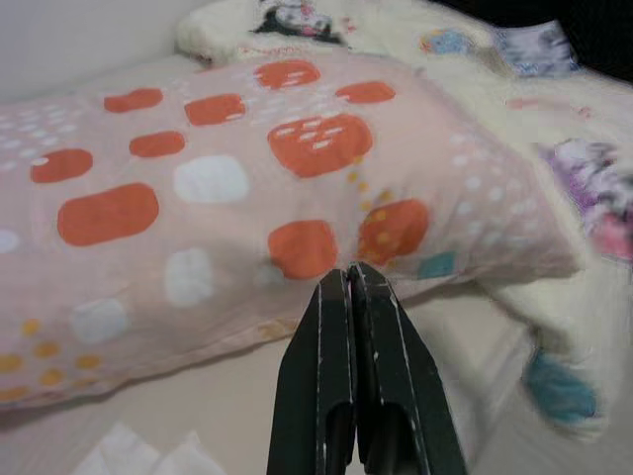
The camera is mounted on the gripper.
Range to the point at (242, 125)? 14.7 inches
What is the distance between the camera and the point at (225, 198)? 13.0 inches
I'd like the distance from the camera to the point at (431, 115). 15.8 inches
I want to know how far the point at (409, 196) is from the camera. 14.2 inches
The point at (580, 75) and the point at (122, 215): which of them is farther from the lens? the point at (580, 75)
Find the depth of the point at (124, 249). 12.1 inches
